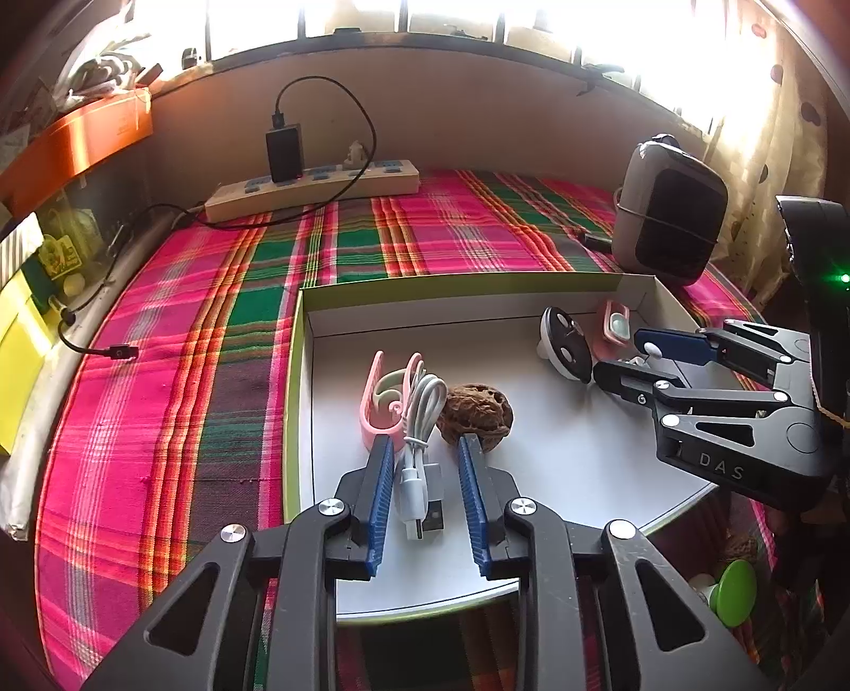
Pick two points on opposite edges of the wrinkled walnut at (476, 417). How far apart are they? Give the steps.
Actual span ~ 2.9 cm
Edges: (444, 406), (509, 429)
Apparent span = sqrt((509 - 444)**2 + (429 - 406)**2) = 69 px
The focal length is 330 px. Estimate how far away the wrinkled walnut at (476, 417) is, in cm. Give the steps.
Distance from the camera = focal length * actual span / apparent span = 330 * 2.9 / 69 = 13.9 cm
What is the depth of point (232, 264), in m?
0.238
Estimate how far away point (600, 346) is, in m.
0.183
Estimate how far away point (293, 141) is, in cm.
28.8
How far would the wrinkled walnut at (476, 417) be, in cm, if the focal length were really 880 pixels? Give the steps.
Distance from the camera = focal length * actual span / apparent span = 880 * 2.9 / 69 = 37.0 cm
